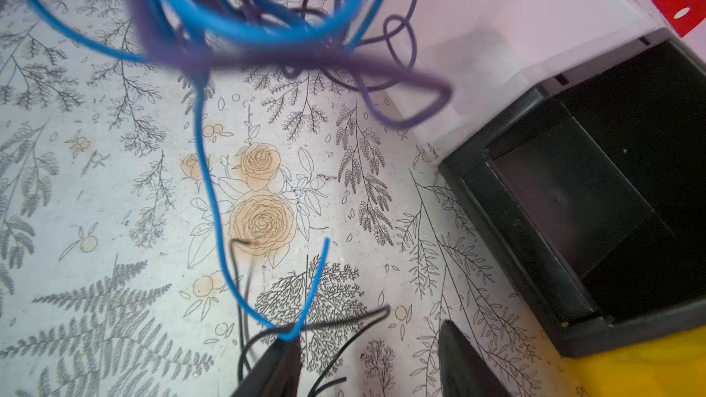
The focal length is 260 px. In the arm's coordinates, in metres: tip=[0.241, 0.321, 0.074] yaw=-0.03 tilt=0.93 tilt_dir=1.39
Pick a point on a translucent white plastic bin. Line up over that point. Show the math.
Translucent white plastic bin: pixel (510, 22)
Spot straight below the gripper: (345, 333)
Gap right in the picture: about 0.153 m
Gap up in the picture: about 0.257 m
Picture right, in the arm's axes = (cos(yaw), sin(yaw)) = (cos(-0.03), sin(-0.03)) = (1.000, -0.030)
Picture up, in the arm's axes = (-sin(yaw), cos(yaw)) = (0.030, 1.000)
Move = gap right * picture right + gap up * picture up = 0.153 * (1.000, -0.030) + 0.257 * (0.030, 1.000) = (0.161, 0.252) m
New position = tip + move = (0.241, 0.321) + (0.161, 0.252) = (0.402, 0.573) m
Length of the move = sqrt(0.161^2 + 0.252^2) = 0.299 m
Lined up already (within 0.02 m)? 0.299 >= 0.02, so no
